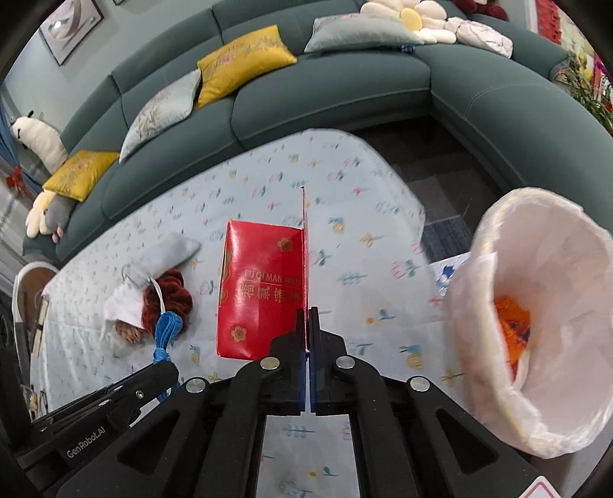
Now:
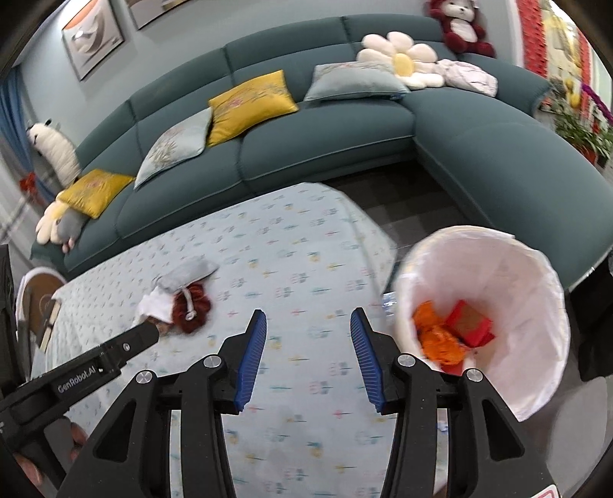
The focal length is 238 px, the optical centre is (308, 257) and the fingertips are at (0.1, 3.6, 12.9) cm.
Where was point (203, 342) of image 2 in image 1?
[185, 356]
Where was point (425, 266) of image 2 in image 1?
[499, 240]
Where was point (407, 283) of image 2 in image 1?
[490, 266]
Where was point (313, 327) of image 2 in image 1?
[348, 329]
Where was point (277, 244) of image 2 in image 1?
[282, 208]
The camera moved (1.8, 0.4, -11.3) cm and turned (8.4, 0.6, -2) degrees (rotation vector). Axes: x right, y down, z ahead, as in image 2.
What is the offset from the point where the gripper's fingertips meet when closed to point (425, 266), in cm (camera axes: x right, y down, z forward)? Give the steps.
In image 1: (499, 240)
Lens distortion: too large to triangulate
Depth by eye ≈ 28.0 cm
Right of the camera ≈ 15.2 cm
Down from the camera ≈ 1.1 cm
From the fingertips = (right, down, depth) − fingertips = (15.2, 1.1, 28.0) − (0.1, 3.6, 12.9) = (15.1, -2.5, 15.1) cm
Would the fingertips close on that exact spot? no
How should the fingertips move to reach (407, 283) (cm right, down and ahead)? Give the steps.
In image 1: (490, 266)
Lens distortion: too large to triangulate
Depth by eye ≈ 24.2 cm
Right of the camera ≈ 10.8 cm
Down from the camera ≈ 2.8 cm
From the fingertips = (right, down, depth) − fingertips = (10.8, 2.8, 24.2) − (0.1, 3.6, 12.9) = (10.7, -0.8, 11.3) cm
Would the fingertips close on that exact spot? no
